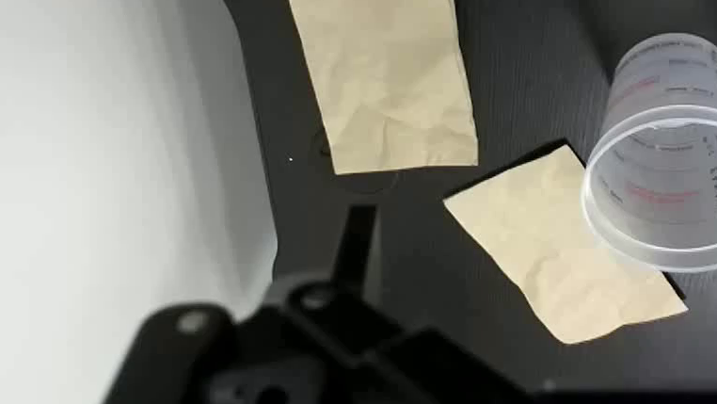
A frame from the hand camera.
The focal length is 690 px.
Operator: Which of these two is further from the camera: the spot at (674, 107), the spot at (484, 96)?
Robot: spot at (484, 96)
Operator: The spot at (192, 365) is how far from the camera, in centimetres? Number only.
Robot: 10
Operator: Compute the depth of the spot at (173, 352) in camera coordinates. (Unit: centimetres) Number only.
Robot: 11
